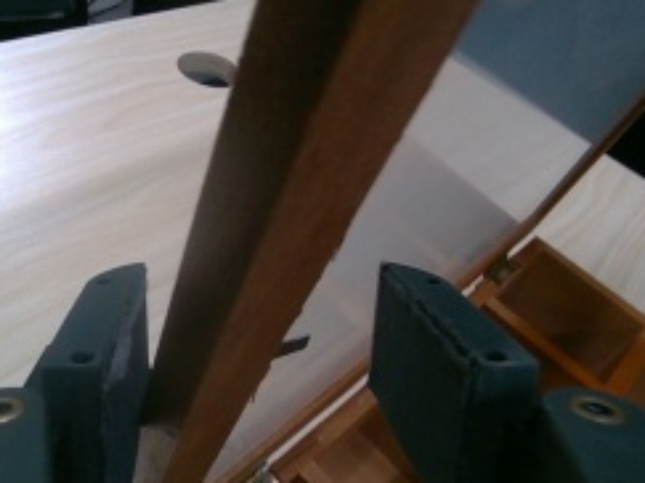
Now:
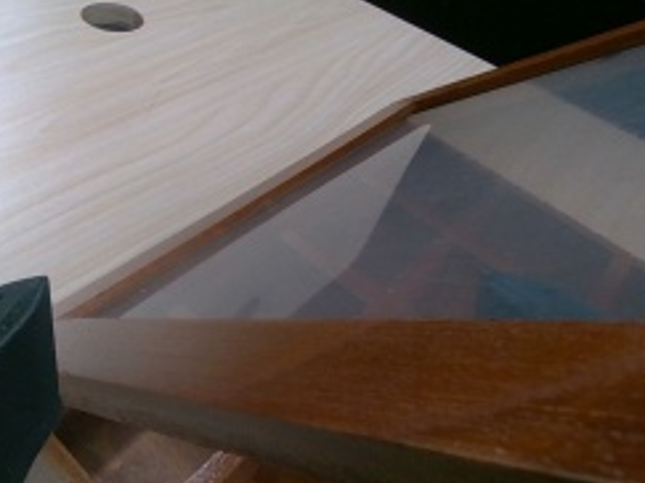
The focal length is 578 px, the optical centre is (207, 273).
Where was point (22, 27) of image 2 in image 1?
[119, 76]
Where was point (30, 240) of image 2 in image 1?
hidden
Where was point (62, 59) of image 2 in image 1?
[160, 117]
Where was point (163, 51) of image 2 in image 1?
hidden
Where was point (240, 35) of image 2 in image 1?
hidden
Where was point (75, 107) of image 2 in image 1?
[176, 176]
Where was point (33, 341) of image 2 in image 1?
on the gripper
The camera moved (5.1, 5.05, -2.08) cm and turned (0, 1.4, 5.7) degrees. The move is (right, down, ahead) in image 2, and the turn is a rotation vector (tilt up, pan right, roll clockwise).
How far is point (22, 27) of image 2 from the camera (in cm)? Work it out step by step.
Match in image 1: (119, 76)
Lens distortion: small
Corrected for the turn = (119, 76) rotated by (0, -1.4, -5.7) degrees = (85, 86)
Parallax in x = 85 - 22 = 63 px
Pixels from centre = 85 - 207 = -122 px
Depth = (focal length * move right - pixels from centre * move ahead) / parallax = (578 * 5.1 - (-122) * (-2.08)) / 63 = (2947.8 - 253.76) / 63 = 2694.04 / 63 = 42.8 cm
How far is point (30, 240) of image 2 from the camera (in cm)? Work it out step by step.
Match in image 1: hidden, so can't triangulate
Depth ~ 28.5 cm
